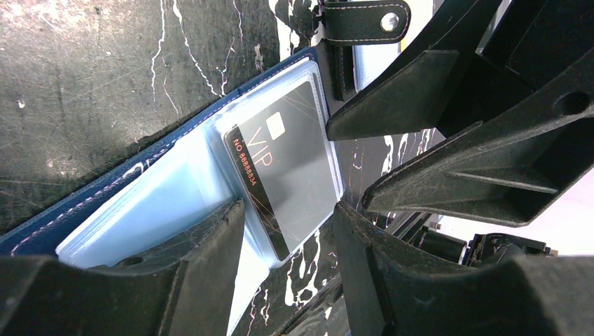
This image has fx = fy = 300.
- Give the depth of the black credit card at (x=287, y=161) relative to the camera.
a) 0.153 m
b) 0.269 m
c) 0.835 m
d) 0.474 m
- a
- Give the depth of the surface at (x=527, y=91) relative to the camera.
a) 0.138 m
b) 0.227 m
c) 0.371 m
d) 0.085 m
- a
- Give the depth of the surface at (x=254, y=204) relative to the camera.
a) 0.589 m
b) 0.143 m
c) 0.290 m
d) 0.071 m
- b
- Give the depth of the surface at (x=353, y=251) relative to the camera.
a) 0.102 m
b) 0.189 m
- a
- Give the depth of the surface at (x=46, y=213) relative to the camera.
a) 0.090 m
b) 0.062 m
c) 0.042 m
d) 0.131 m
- a
